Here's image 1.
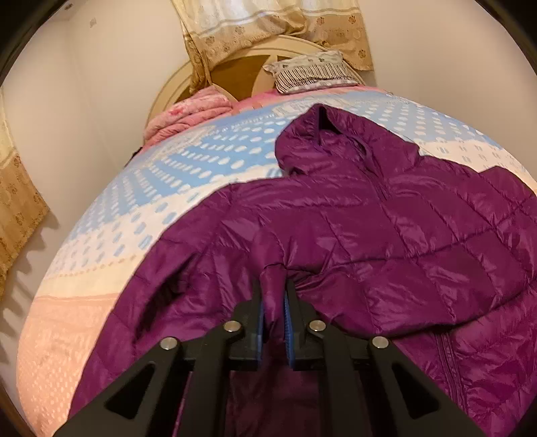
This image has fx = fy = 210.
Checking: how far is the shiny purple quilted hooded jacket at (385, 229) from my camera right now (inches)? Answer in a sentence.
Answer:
From the look of it, the shiny purple quilted hooded jacket at (385, 229) is 7 inches from the camera.
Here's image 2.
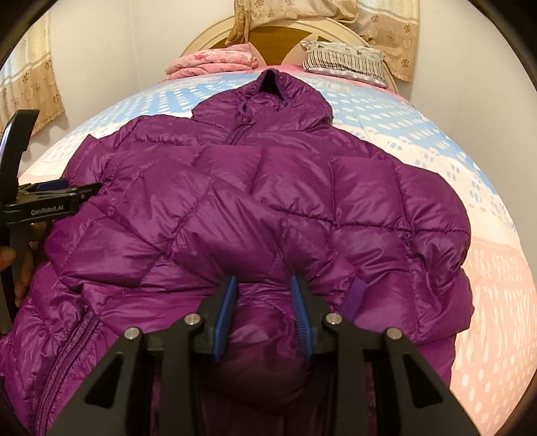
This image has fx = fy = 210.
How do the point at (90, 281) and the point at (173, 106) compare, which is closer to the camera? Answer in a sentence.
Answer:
Weighing the point at (90, 281) against the point at (173, 106) for camera distance, the nearer is the point at (90, 281).
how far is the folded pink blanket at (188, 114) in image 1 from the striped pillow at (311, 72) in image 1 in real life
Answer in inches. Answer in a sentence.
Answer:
The distance from the striped pillow at (311, 72) in image 1 to the folded pink blanket at (188, 114) in image 1 is 33 inches.
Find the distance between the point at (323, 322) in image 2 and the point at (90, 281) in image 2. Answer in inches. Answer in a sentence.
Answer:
The distance from the point at (323, 322) in image 2 to the point at (90, 281) in image 2 is 5 inches.
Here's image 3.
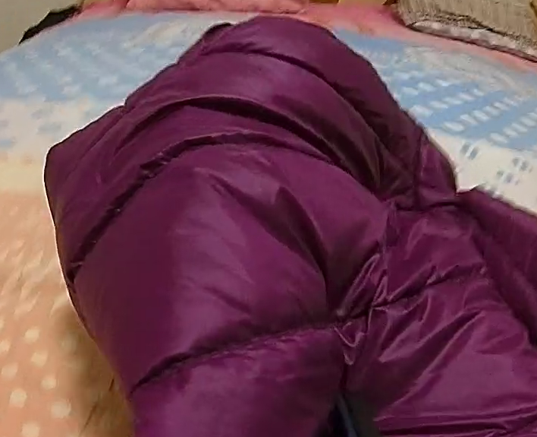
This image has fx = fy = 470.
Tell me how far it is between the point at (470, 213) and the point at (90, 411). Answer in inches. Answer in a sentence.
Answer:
The straight-line distance between the point at (470, 213) and the point at (90, 411) is 7 inches.
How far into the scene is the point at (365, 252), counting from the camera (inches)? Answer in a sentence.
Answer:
Relative to the camera, the point at (365, 252) sits at a depth of 5 inches.
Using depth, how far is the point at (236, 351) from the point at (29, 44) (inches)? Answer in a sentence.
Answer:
The real-world distance between the point at (236, 351) and the point at (29, 44) is approximately 41 inches.
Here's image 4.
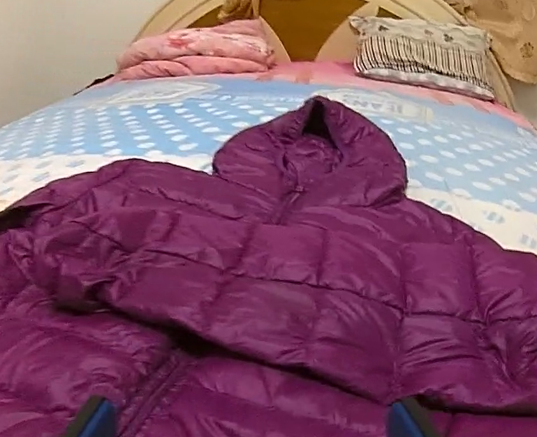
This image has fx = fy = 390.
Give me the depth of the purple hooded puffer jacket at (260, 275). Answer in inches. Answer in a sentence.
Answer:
From the viewpoint of this photo, the purple hooded puffer jacket at (260, 275) is 10 inches away.
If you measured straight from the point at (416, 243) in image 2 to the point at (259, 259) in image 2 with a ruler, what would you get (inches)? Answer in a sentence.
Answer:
The Euclidean distance from the point at (416, 243) in image 2 to the point at (259, 259) in image 2 measures 4 inches.
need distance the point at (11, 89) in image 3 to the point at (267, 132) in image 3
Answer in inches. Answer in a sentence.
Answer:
The distance separating the point at (11, 89) in image 3 and the point at (267, 132) in image 3 is roughly 25 inches.
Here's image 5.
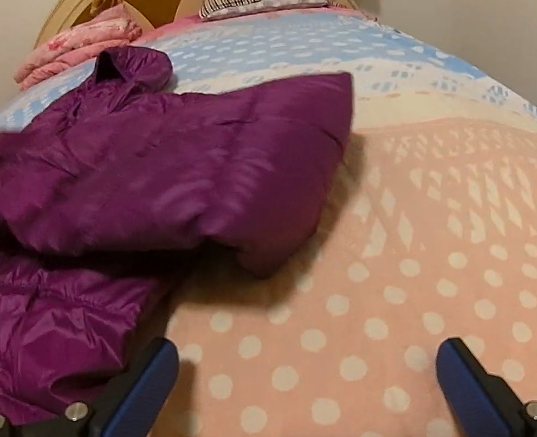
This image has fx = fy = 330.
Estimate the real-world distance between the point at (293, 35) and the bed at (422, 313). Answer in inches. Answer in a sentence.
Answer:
The bed at (422, 313) lies at a distance from the point at (293, 35) of about 26 inches.
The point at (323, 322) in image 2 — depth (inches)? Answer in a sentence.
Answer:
The depth of the point at (323, 322) in image 2 is 3 inches.
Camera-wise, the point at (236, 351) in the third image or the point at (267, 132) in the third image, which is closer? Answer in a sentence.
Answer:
Checking the point at (236, 351) in the third image against the point at (267, 132) in the third image, the one with less depth is the point at (236, 351) in the third image.
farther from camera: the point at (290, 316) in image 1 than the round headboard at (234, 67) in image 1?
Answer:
No.
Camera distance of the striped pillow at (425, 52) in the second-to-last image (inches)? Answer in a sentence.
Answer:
Relative to the camera, the striped pillow at (425, 52) in the second-to-last image sits at a depth of 52 inches.
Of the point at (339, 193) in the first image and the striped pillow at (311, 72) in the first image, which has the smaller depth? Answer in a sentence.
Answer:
Of the two, the point at (339, 193) in the first image and the striped pillow at (311, 72) in the first image, the one nearest the camera is the point at (339, 193) in the first image.
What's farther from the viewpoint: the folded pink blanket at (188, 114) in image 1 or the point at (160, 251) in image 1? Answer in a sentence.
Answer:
Out of the folded pink blanket at (188, 114) in image 1 and the point at (160, 251) in image 1, the one further from the camera is the folded pink blanket at (188, 114) in image 1.
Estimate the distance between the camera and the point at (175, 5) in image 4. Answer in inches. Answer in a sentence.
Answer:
From the lens, the point at (175, 5) in image 4 is about 67 inches away.
